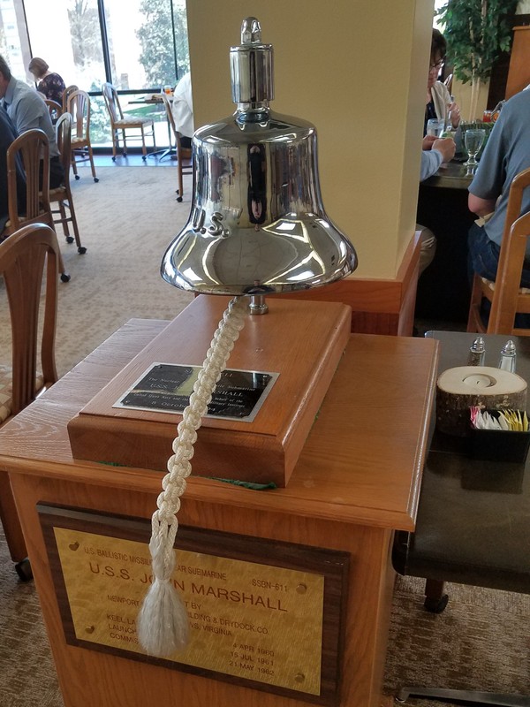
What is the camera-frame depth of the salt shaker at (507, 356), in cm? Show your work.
Edge pixels: (510, 339), (508, 372)
Actual span parallel to the image plane ≈ 5.1 cm
Span in pixels = √((510 - 508)² + (372 - 339)²) = 33 px
Focal length ≈ 610 px
Depth = focal length × actual span / span in pixels = 610 × 5.1 / 33 = 94.3 cm
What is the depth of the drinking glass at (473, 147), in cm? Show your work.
Edge pixels: (474, 129), (474, 164)
Actual span parallel to the image plane ≈ 13.8 cm
Span in pixels = 164 - 129 = 35 px
Depth = focal length × actual span / span in pixels = 610 × 13.8 / 35 = 240.5 cm
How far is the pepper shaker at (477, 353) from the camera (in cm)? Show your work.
Edge pixels: (479, 336), (476, 366)
Actual span parallel to the image plane ≈ 4.8 cm
Span in pixels = √((479 - 476)² + (366 - 336)²) = 30 px
Depth = focal length × actual span / span in pixels = 610 × 4.8 / 30 = 97.6 cm
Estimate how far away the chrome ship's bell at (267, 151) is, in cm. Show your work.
Edge pixels: (251, 17), (251, 296)
Actual span parallel to the image plane ≈ 24.5 cm
Span in pixels = 296 - 17 = 279 px
Depth = focal length × actual span / span in pixels = 610 × 24.5 / 279 = 53.6 cm
